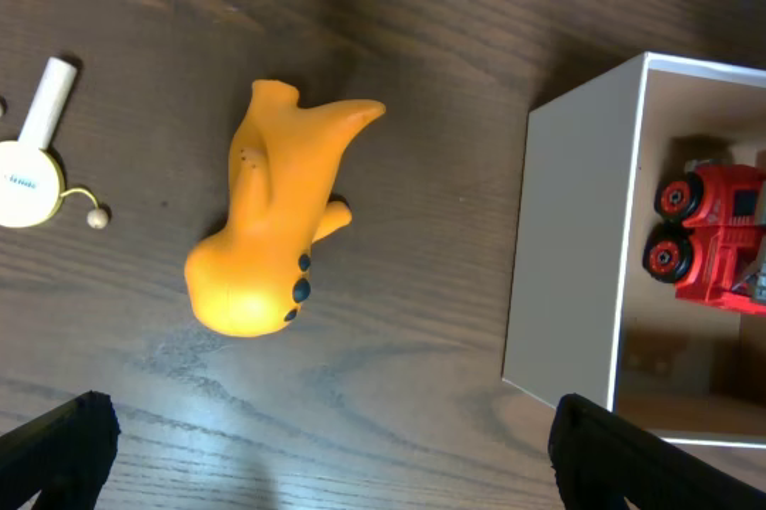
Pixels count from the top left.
**Question:** Seen from the wrist camera, if a straight sideways move brings the gripper against the toy vehicle, which side of the toy vehicle, right or left, gets touched?
**Answer:** left

**Question:** Would pushing the toy vehicle away from the handle send it rightward in this image?
**Answer:** yes

**Question:** Leave the rightmost of the two items and take the other. Which one gets taken, the orange animal toy or the handle?
**Answer:** the handle

**Question:** Which thirds line could the orange animal toy reach without crossing the centre of the frame: right or left?
**Answer:** left

